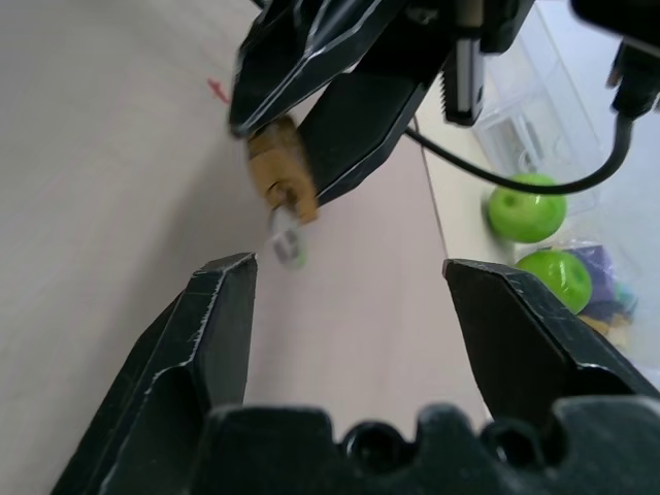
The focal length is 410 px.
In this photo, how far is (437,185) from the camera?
0.38m

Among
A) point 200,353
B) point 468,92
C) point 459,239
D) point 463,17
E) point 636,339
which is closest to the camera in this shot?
point 200,353

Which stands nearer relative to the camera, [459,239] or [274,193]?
[274,193]

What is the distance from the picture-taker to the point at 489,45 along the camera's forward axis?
0.12 m

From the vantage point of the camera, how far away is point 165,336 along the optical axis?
6.3cm

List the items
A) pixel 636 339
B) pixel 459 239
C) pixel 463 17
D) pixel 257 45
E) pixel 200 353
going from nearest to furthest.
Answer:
pixel 200 353 < pixel 257 45 < pixel 463 17 < pixel 459 239 < pixel 636 339

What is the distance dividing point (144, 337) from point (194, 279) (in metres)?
0.01

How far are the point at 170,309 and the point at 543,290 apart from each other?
66 mm

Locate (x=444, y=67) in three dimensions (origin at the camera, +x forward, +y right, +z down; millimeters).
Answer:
(139, 42, -62)

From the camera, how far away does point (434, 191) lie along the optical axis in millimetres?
374

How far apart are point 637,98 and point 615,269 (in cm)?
36.6

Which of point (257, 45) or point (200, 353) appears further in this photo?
point (257, 45)

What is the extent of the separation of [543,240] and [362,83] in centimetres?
40.3

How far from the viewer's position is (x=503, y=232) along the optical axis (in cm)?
42.5

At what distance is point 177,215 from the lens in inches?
7.57

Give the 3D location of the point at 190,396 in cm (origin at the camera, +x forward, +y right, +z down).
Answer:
(6.2, -2.1, 2.3)

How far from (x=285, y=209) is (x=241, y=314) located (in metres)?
0.03

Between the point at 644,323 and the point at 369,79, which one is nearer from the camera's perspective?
the point at 369,79

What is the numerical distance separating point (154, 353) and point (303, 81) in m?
0.06

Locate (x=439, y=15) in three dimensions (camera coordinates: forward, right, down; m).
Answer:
(0.124, 0.035, -0.071)

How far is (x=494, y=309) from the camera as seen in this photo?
0.08m

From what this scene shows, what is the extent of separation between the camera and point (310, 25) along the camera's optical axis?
83mm

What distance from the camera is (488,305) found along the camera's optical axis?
0.08m
